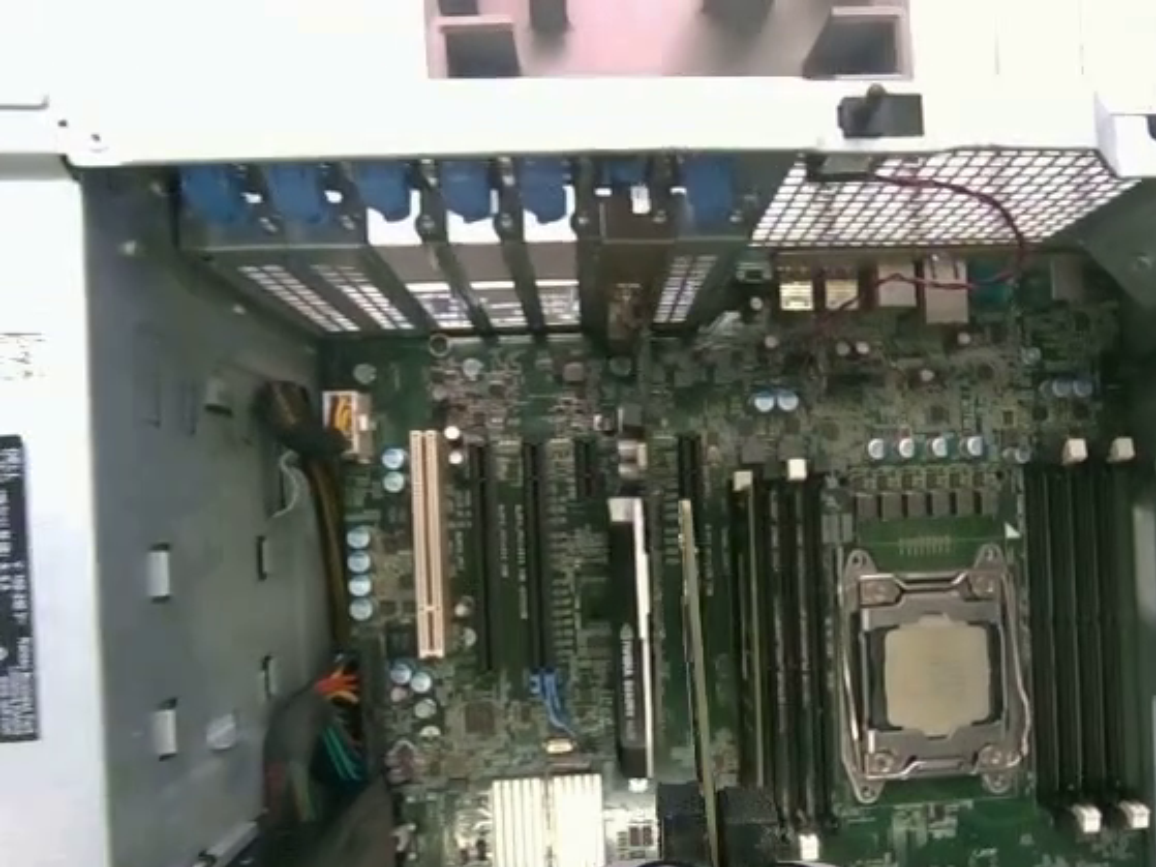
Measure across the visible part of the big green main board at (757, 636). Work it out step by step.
Real span ≈ 27.2 cm
Edge pixels: (363, 658), (1045, 620)
Span in the image = √((1045 - 363)² + (658 - 620)²) = 683 px
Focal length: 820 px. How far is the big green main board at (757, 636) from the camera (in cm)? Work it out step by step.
Depth = focal length · real span / span in the image = 820 · 27.2 / 683 = 32.7 cm
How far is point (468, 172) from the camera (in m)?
0.198
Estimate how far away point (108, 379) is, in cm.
18.0
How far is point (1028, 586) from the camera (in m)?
0.338
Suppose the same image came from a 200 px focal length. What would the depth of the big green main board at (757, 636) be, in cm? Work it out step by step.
Depth = focal length · real span / span in the image = 200 · 27.2 / 683 = 8.0 cm
